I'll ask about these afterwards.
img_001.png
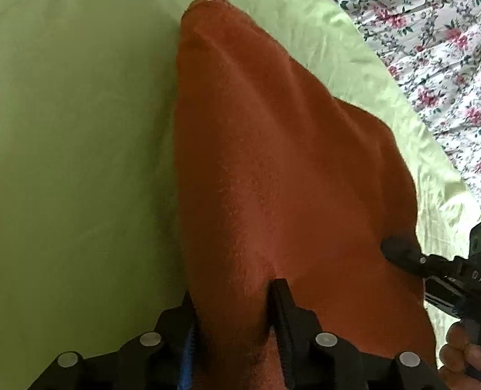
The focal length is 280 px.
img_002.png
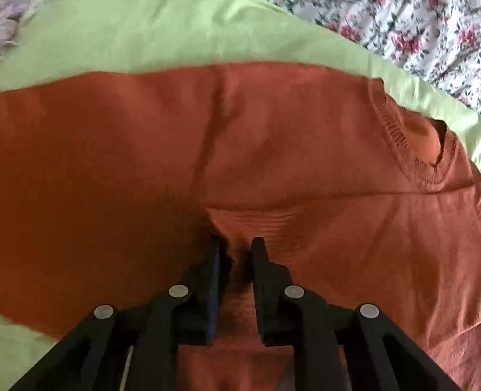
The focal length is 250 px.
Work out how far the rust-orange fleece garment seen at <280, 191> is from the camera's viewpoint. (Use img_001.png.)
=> Around 141 millimeters
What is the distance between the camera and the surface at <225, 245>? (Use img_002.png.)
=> Around 118 millimeters
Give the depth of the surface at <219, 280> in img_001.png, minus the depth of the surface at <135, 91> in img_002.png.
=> -57 millimeters
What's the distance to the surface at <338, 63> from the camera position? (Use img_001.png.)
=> Around 309 millimeters
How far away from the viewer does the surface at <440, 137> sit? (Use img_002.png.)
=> Around 241 millimeters
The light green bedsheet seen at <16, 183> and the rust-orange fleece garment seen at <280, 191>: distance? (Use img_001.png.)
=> Around 127 millimeters
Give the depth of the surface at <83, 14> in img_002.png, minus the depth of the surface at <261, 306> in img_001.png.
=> 60 millimeters
